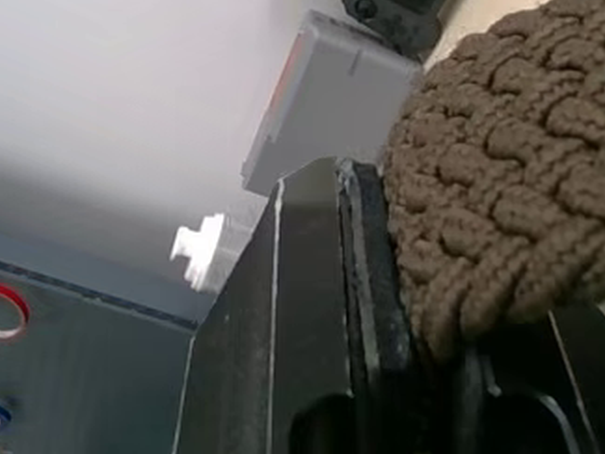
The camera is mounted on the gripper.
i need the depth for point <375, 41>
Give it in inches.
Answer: 27.8 in
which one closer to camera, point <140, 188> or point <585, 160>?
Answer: point <585, 160>
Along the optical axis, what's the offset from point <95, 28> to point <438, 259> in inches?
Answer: -30.0 in
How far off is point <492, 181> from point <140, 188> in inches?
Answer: 37.5 in
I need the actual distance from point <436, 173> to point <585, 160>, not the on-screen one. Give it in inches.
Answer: 0.5 in
